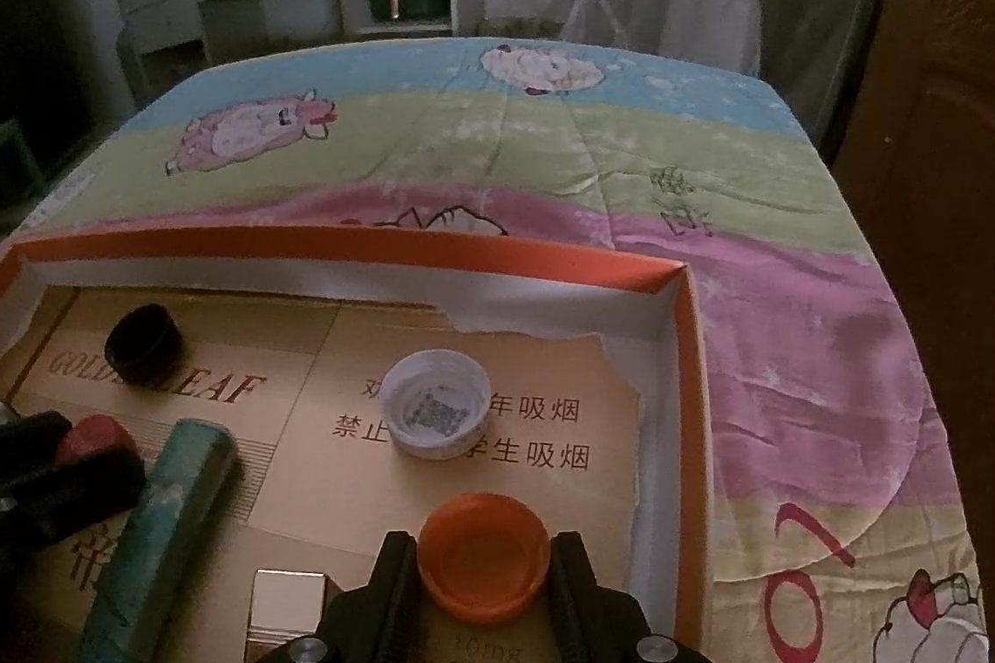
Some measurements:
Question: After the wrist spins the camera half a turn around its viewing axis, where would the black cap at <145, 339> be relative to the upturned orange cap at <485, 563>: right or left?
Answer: Right.

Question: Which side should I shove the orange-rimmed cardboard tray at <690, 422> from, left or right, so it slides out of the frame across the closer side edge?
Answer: Left.

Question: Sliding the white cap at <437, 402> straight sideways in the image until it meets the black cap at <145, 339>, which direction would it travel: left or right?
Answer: Left.

